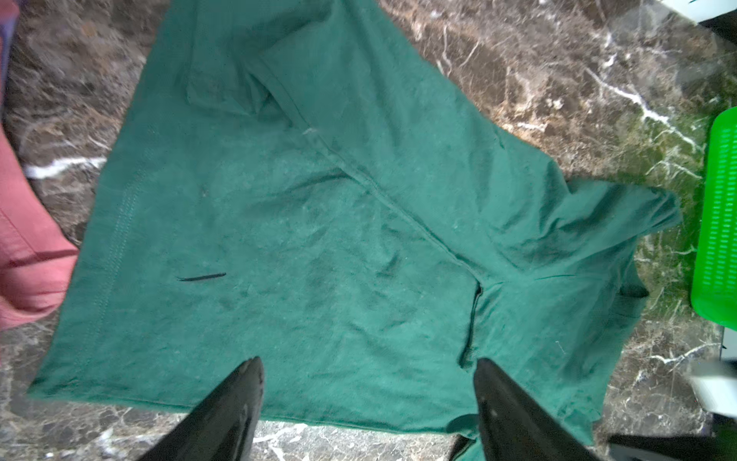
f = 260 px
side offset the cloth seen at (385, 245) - Right by 0.02 metres
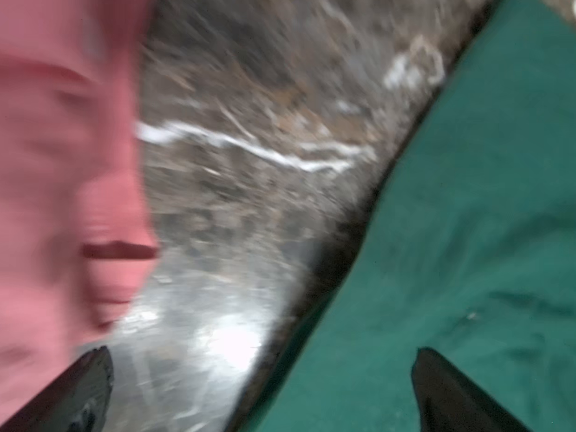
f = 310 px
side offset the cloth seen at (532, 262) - Right by 0.15 metres
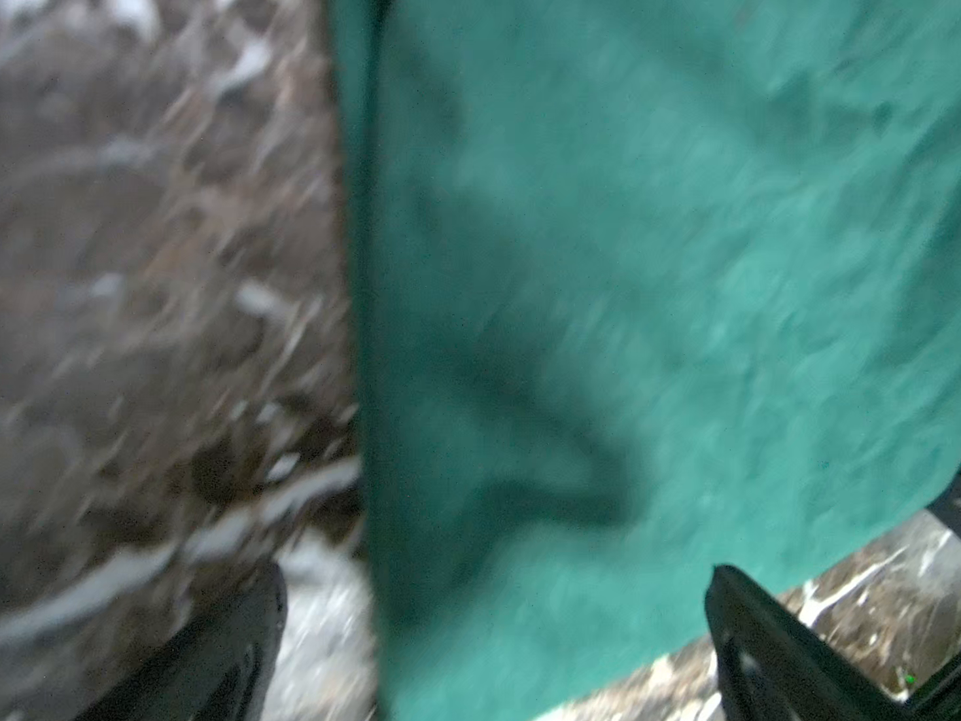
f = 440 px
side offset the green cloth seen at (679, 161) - Right by 0.04 metres
